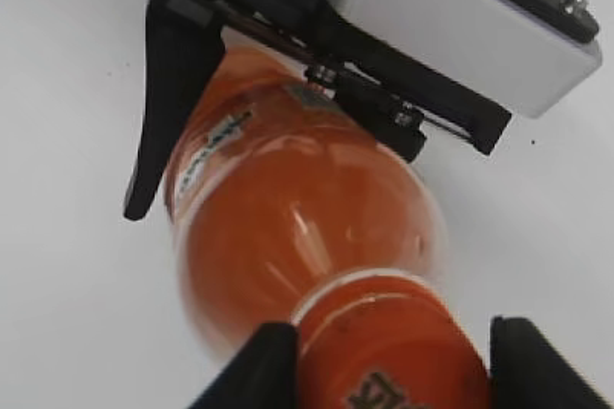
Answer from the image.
* **distance, fingertips to the cap near 397,402:** 1 cm
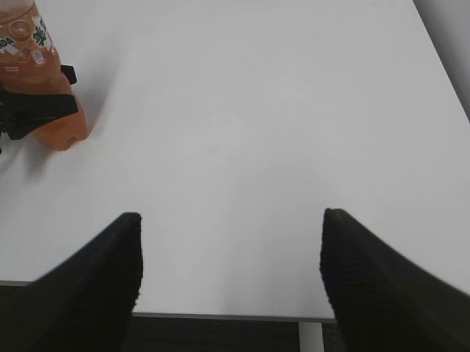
* **distance, fingertips to the bottle near 37,81:** 32 cm
